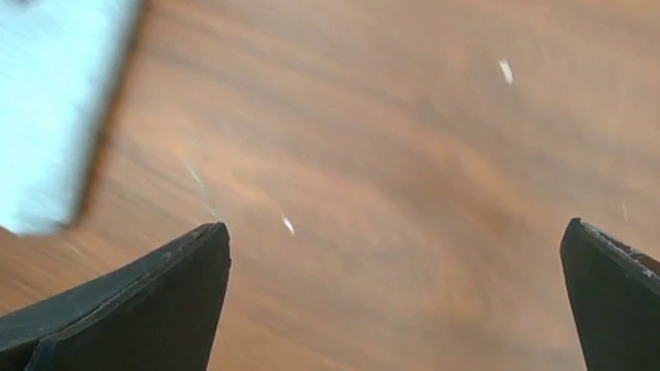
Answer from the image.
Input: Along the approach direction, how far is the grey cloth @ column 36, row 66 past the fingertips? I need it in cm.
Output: Around 15.0cm.
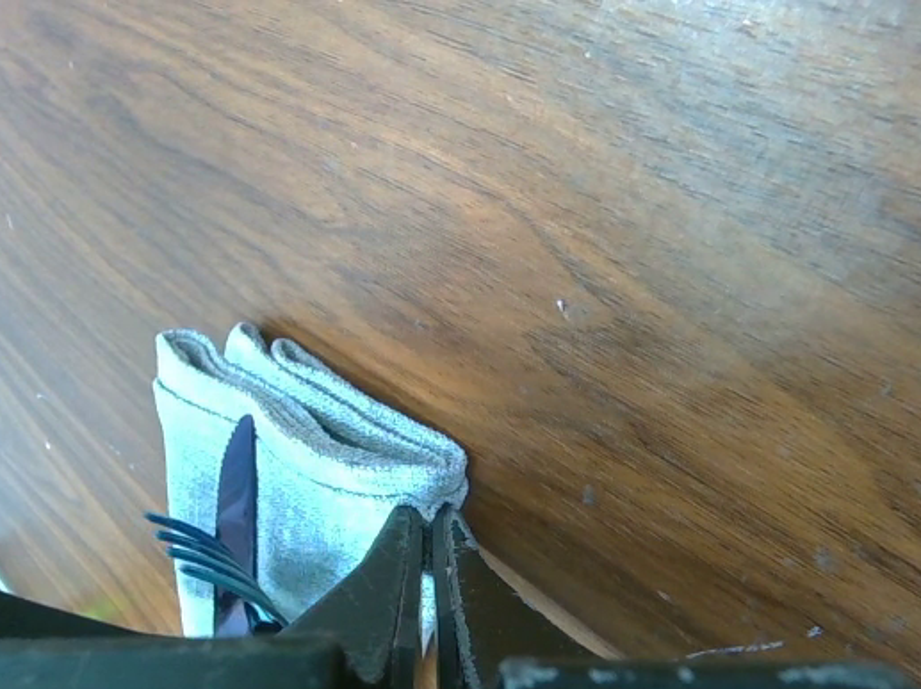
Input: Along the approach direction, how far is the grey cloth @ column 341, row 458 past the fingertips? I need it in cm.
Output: Around 0.9cm.
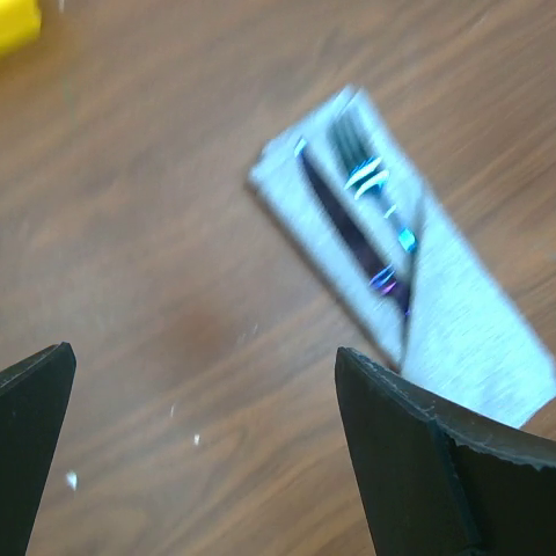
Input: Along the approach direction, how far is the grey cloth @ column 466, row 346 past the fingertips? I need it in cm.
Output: Around 8.2cm.
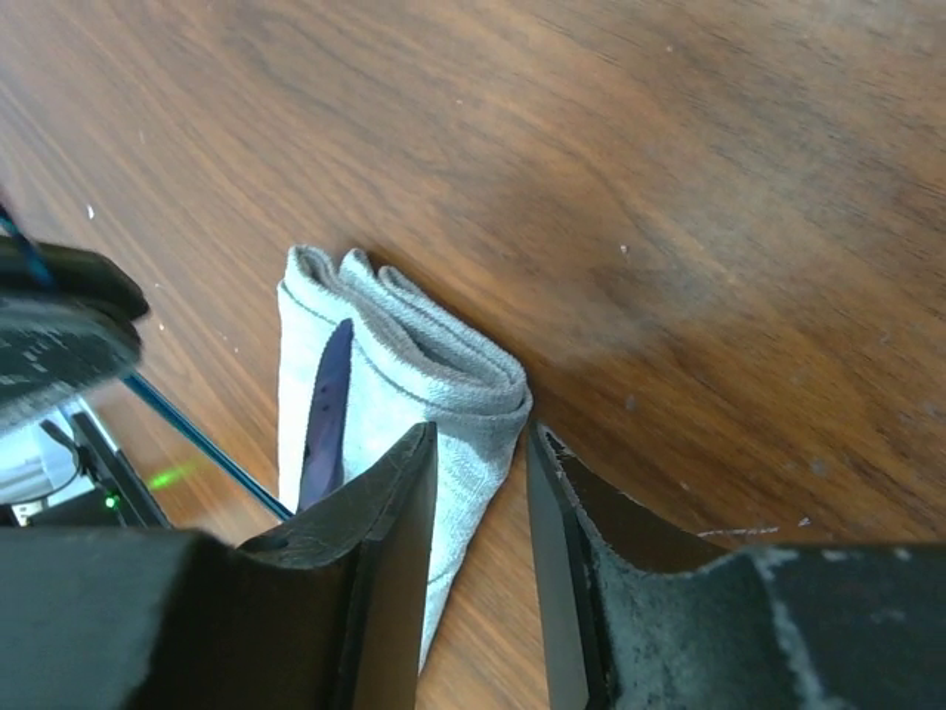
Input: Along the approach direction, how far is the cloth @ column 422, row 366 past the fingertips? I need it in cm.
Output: Around 1.2cm.
